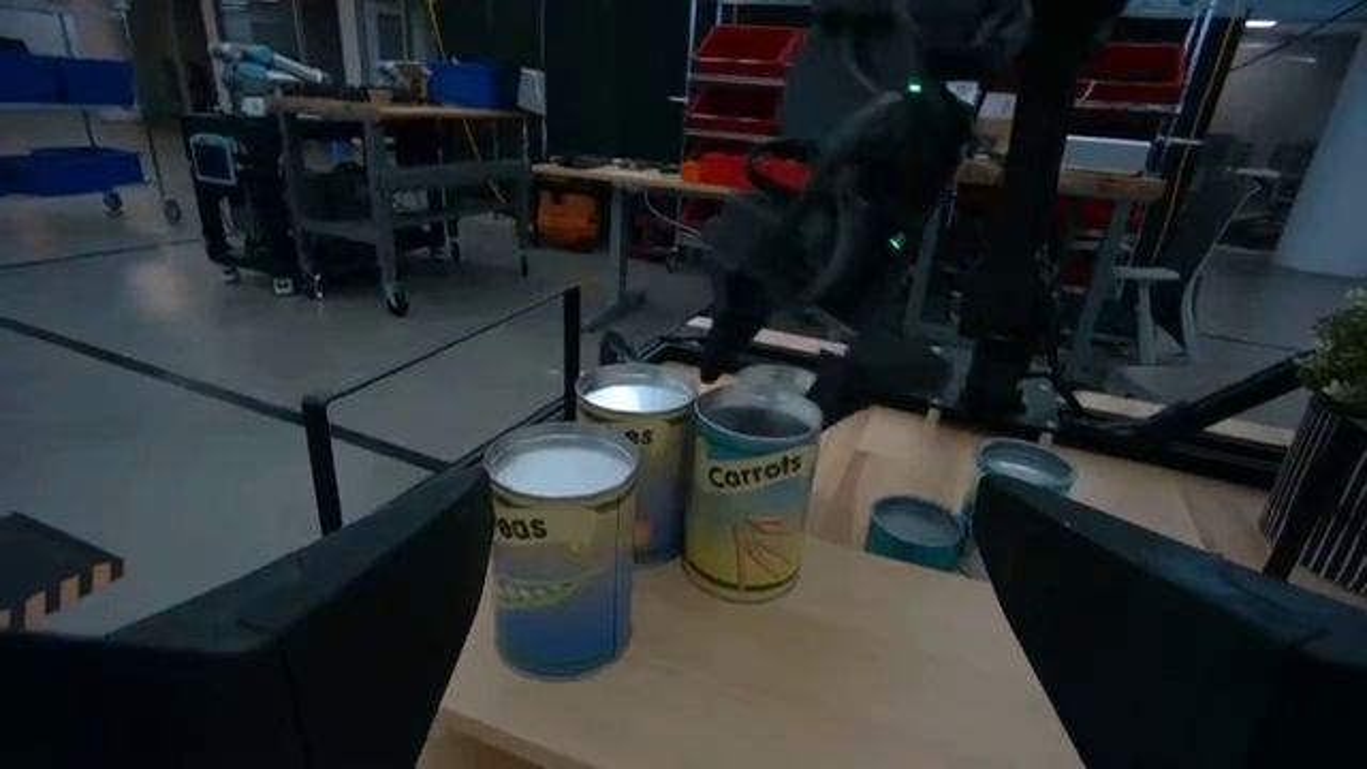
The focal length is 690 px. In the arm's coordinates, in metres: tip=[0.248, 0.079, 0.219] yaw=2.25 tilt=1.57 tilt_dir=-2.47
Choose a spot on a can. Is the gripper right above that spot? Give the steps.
Can: pixel (558, 466)
Spot straight below the gripper: below the picture
Gap right in the picture ≈ -0.060 m
Gap up in the picture ≈ 0.177 m
Picture right, in the arm's axes = (cos(yaw), sin(yaw)) = (cos(2.25), sin(2.25)) = (-0.628, 0.778)
Picture up, in the arm's axes = (-sin(yaw), cos(yaw)) = (-0.778, -0.628)
Move = gap right × picture right + gap up × picture up = -0.060 × (-0.628, 0.778) + 0.177 × (-0.778, -0.628) = (-0.100, -0.158) m
New position = tip + move = (0.248, 0.079) + (-0.100, -0.158) = (0.148, -0.079) m
Distance to move = √((-0.100)² + (-0.158)²) = 0.187 m
Lined up (within 0.02 m)? 0.187 ≥ 0.02, so no
